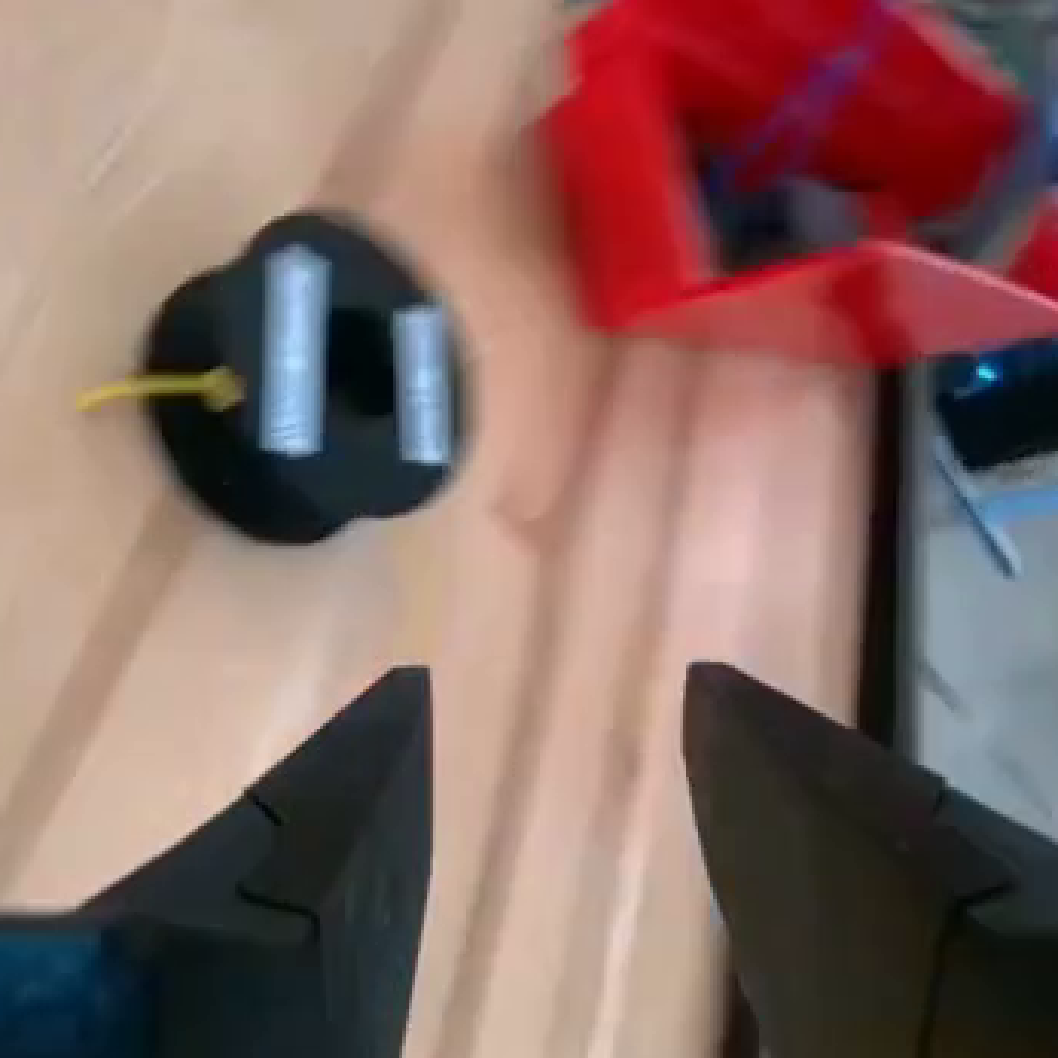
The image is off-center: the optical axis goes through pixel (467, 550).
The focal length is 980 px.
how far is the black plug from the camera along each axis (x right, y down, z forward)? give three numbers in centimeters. [-3.2, -3.2, 20.0]
